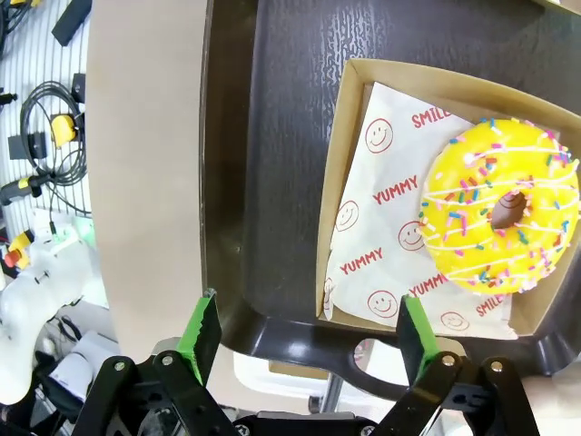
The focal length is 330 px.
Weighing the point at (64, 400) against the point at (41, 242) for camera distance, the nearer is the point at (41, 242).
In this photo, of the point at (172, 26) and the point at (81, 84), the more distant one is the point at (81, 84).
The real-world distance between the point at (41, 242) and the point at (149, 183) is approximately 45 cm.
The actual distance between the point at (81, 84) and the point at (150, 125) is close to 29 cm.
